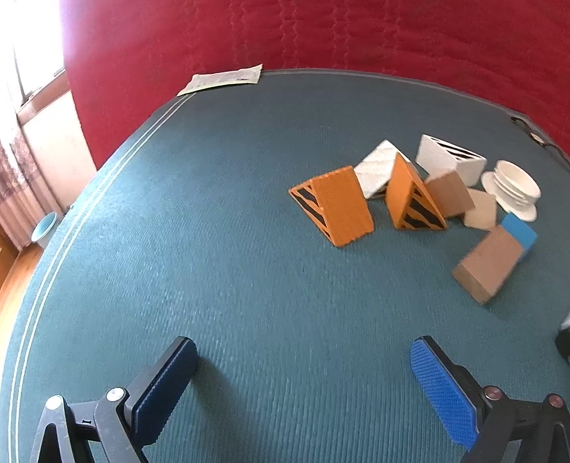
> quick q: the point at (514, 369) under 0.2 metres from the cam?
yep
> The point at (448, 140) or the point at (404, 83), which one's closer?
the point at (448, 140)
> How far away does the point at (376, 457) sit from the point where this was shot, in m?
~0.071 metres
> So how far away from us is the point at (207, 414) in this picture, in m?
~0.090 metres
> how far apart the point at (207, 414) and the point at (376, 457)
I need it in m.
~0.076 metres
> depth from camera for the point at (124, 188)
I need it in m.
~0.212 metres
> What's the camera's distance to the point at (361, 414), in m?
~0.086 metres
